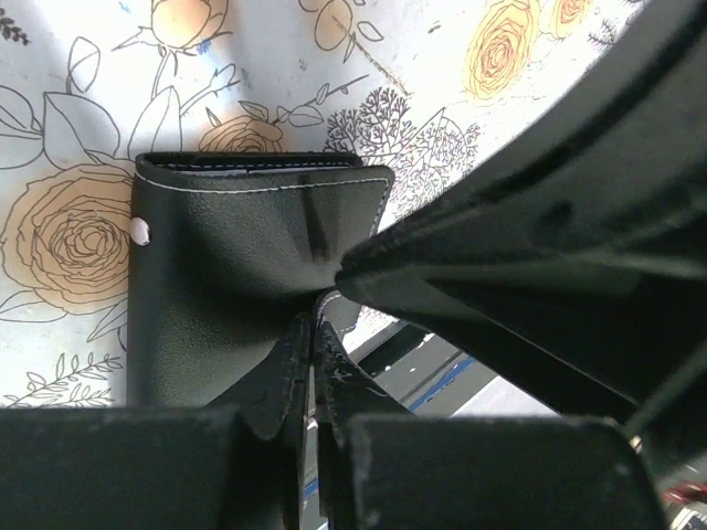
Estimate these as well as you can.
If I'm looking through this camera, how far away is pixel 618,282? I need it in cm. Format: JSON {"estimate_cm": 8.9}
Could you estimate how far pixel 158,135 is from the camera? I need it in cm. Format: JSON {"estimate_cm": 10.7}
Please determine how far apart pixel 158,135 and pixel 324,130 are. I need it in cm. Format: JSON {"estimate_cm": 4.9}
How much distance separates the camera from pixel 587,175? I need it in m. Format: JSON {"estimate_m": 0.069}
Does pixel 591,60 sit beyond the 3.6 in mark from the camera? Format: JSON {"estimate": true}
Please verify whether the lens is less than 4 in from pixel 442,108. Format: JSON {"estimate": false}
